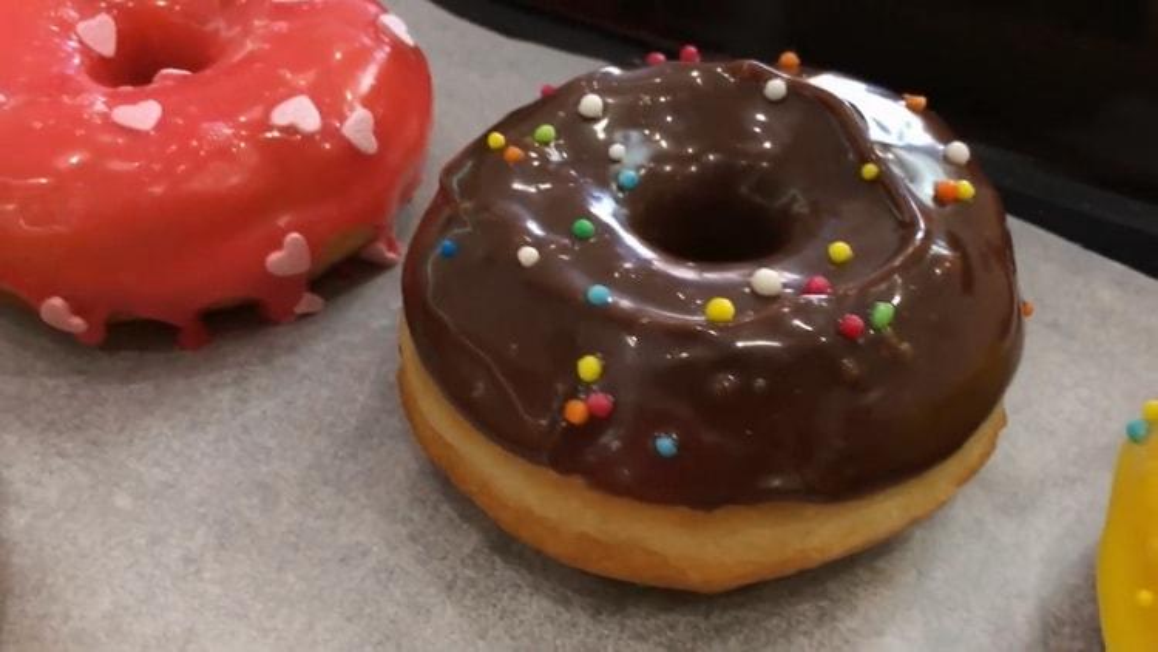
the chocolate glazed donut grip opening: 8.9 cm
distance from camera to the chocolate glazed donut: 29.8 cm
